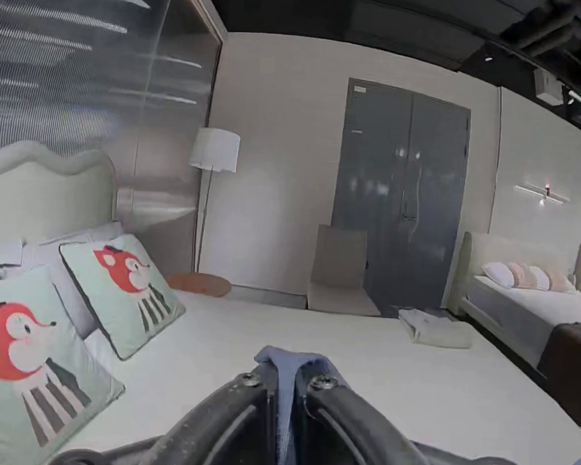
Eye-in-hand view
In the comparison between pixel 377,340 and pixel 167,221, the closer to the camera is pixel 377,340.
In the comparison between pixel 291,181 and pixel 175,395, the closer to the camera is pixel 175,395.
The segment joining pixel 291,181 and pixel 251,28 has a length of 1.80 m.
Relative to the camera, pixel 213,110 sits at a depth of 2.68 m.
As the crow flies, pixel 167,221 to pixel 377,340 is 1.78 m.
Pixel 251,28 lies at roughly 2.55 m from the camera.
